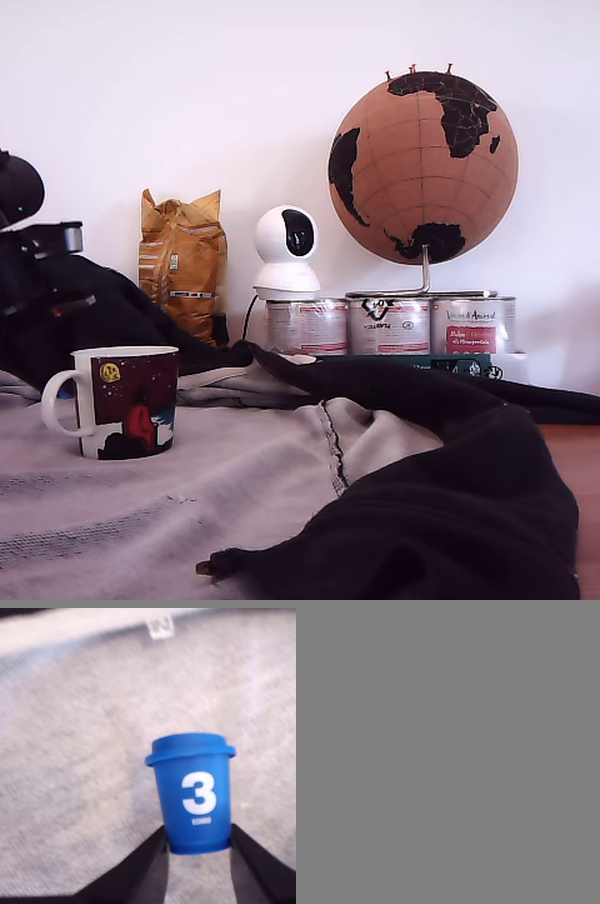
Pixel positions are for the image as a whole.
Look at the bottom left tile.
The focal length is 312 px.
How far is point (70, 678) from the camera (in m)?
0.165
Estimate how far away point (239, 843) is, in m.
0.110
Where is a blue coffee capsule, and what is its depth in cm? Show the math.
Location: (194, 793)
Edges: (190, 733), (190, 854)
Apparent span = 854 - 733 = 121 px
Physical span ≈ 4.3 cm
Depth = focal length · physical span / apparent span = 312 · 4.3 / 121 = 11.1 cm
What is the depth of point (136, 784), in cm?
16.3
